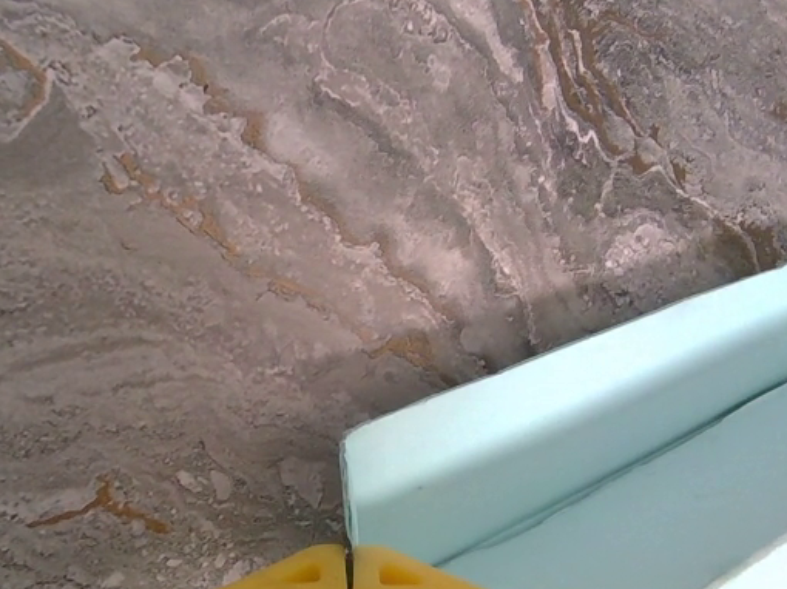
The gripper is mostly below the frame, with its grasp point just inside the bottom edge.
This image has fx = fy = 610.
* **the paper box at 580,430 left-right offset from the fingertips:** Right: 5.1 cm.
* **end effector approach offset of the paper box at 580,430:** 4.4 cm.
